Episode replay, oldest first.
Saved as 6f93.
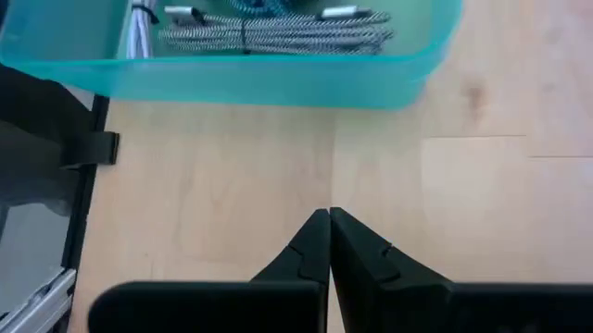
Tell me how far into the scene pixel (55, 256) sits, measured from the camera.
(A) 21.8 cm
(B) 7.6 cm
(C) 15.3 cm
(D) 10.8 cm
(A)
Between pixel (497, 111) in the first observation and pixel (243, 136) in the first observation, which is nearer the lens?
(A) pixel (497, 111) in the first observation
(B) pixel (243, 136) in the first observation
(A)
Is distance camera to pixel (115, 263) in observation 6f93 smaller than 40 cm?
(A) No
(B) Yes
(B)
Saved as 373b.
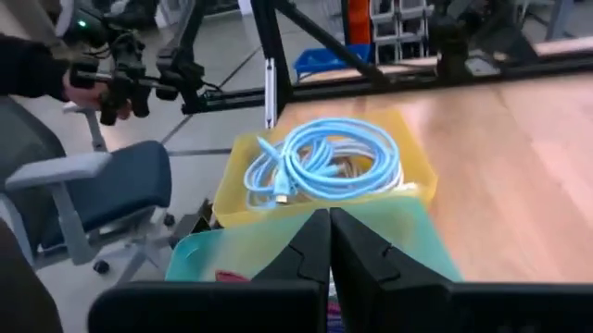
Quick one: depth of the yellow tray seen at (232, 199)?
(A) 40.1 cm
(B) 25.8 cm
(A)
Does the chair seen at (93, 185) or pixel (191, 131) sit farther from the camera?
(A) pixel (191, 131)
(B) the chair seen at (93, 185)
(A)
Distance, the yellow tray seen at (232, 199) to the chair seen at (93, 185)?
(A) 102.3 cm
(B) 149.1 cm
(A)
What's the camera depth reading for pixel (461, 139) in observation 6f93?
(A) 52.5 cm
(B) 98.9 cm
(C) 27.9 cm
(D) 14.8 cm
(D)
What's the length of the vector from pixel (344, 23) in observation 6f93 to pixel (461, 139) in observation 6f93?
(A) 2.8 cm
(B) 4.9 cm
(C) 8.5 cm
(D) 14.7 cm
(C)
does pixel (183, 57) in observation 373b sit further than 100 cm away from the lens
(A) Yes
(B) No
(B)
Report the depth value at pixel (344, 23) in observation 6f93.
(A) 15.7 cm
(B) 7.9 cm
(A)
